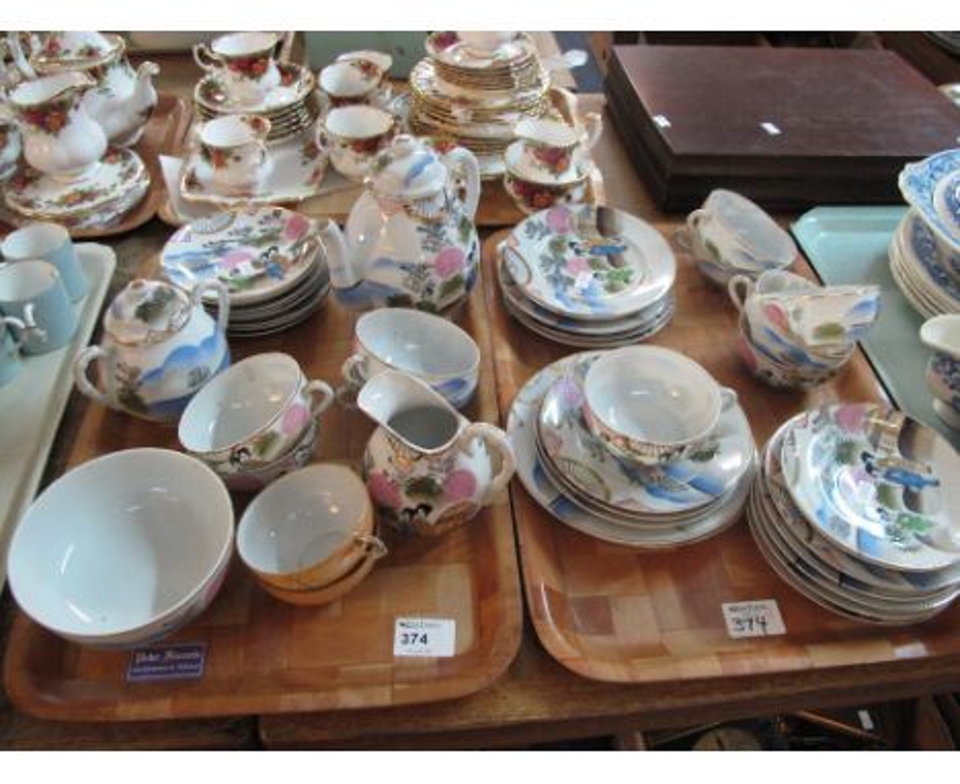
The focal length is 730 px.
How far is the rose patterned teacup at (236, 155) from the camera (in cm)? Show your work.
Edges: (230, 114), (230, 196)
Physical span ≈ 12.1 cm
Span in pixels = 196 − 114 = 82 px
Depth = focal length × physical span ÷ span in pixels = 730 × 12.1 ÷ 82 = 107.7 cm
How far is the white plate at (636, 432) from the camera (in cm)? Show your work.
Edges: (537, 439), (753, 439)
Physical span ≈ 21.6 cm
Span in pixels = 753 − 537 = 216 px
Depth = focal length × physical span ÷ span in pixels = 730 × 21.6 ÷ 216 = 73.0 cm
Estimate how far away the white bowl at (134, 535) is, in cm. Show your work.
Edges: (8, 547), (234, 547)
Physical span ≈ 21.0 cm
Span in pixels = 234 − 8 = 226 px
Depth = focal length × physical span ÷ span in pixels = 730 × 21.0 ÷ 226 = 67.8 cm
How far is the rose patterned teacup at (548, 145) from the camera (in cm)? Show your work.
Edges: (507, 148), (593, 148)
Physical span ≈ 12.7 cm
Span in pixels = 593 − 507 = 86 px
Depth = focal length × physical span ÷ span in pixels = 730 × 12.7 ÷ 86 = 107.8 cm
